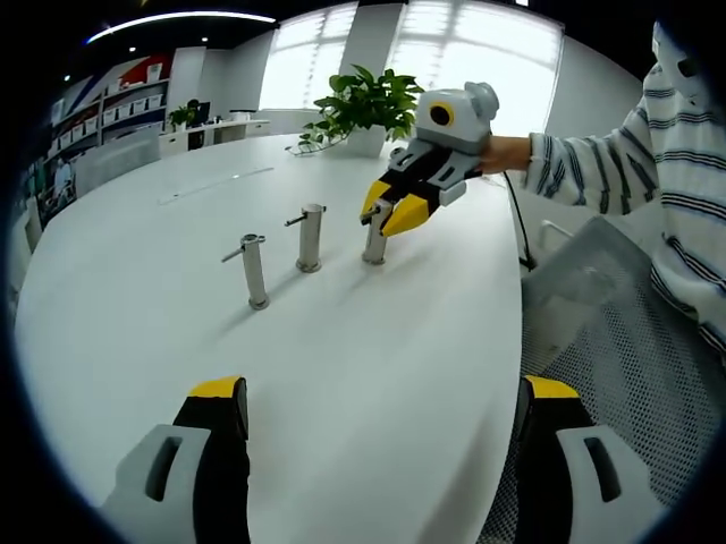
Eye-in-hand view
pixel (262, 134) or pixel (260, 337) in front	pixel (260, 337)
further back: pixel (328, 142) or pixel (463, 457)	pixel (328, 142)
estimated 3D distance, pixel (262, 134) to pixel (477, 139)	321.1 cm
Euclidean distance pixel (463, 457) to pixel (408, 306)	14.2 cm
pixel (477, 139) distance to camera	19.7 cm
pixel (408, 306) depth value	22.3 cm
